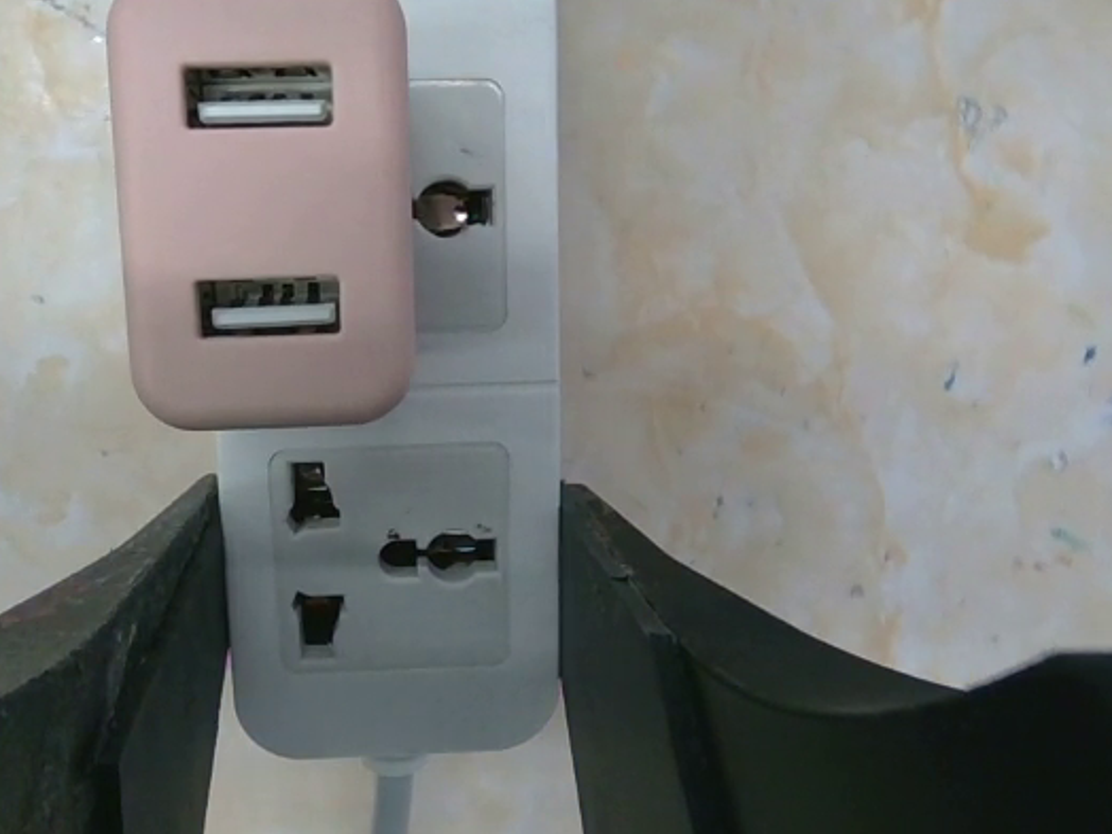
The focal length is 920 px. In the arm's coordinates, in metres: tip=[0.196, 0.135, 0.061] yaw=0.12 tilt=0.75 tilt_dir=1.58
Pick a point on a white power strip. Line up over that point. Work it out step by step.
White power strip: at (385, 514)
Where the gripper would land: (403, 508)
Offset right in the image ≈ -0.004 m
Offset up in the image ≈ 0.006 m
Image right, in the arm's axes = (cos(yaw), sin(yaw)) = (cos(0.12), sin(0.12)) = (0.993, 0.120)
Image up, in the arm's axes = (-sin(yaw), cos(yaw)) = (-0.120, 0.993)
Move = offset right * image right + offset up * image up = -0.004 * (0.993, 0.120) + 0.006 * (-0.120, 0.993) = (-0.005, 0.005) m
New position = tip + move = (0.196, 0.135) + (-0.005, 0.005) = (0.191, 0.140) m
Length of the move = sqrt((-0.005)^2 + 0.005^2) = 0.007 m
Lined up before moving (within 0.02 m)? 0.007 < 0.02, so yes
